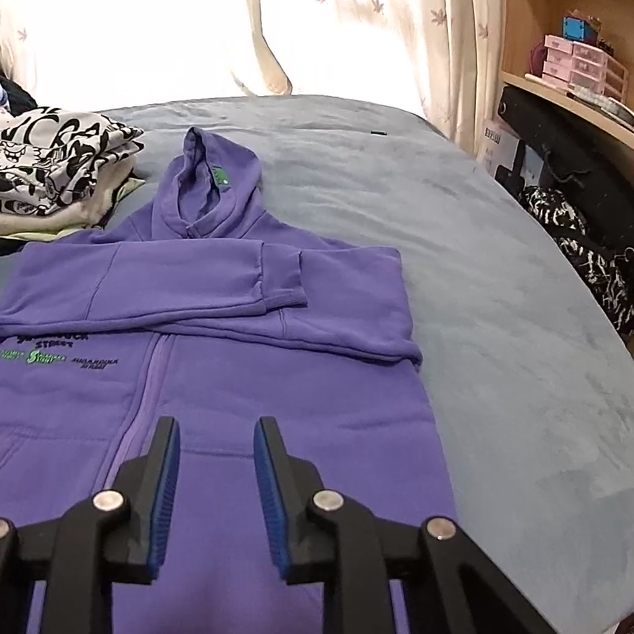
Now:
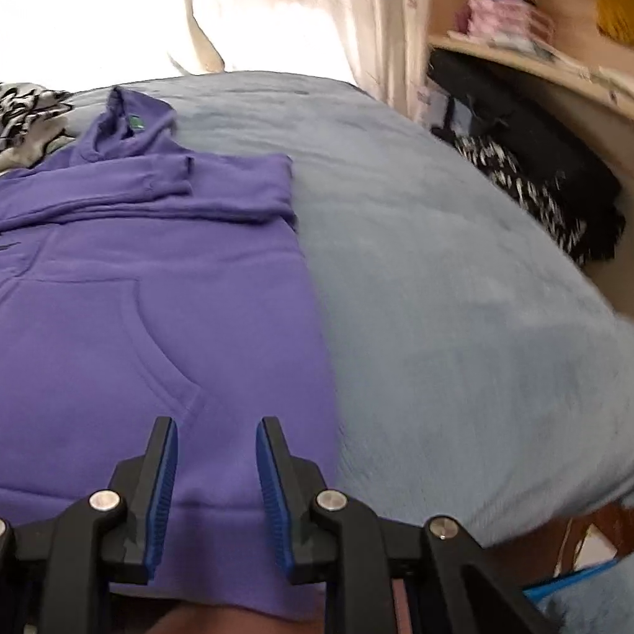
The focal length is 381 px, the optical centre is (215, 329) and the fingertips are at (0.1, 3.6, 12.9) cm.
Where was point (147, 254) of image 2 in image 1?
[279, 408]
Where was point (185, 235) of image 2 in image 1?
[313, 379]
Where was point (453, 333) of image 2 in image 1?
[552, 515]
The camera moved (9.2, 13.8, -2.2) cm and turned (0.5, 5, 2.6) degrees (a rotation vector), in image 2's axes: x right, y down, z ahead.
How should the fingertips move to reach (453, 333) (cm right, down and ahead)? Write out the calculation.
Match in image 1: (552, 515)
Lens distortion: too large to triangulate
Depth ≈ 23.4 cm
Right of the camera ≈ 17.0 cm
Down from the camera ≈ 0.3 cm
From the fingertips = (right, down, depth) − fingertips = (17.0, 0.3, 23.4) − (0.1, 3.6, 12.9) = (16.9, -3.3, 10.5) cm
Is that point where the fingertips would close? no
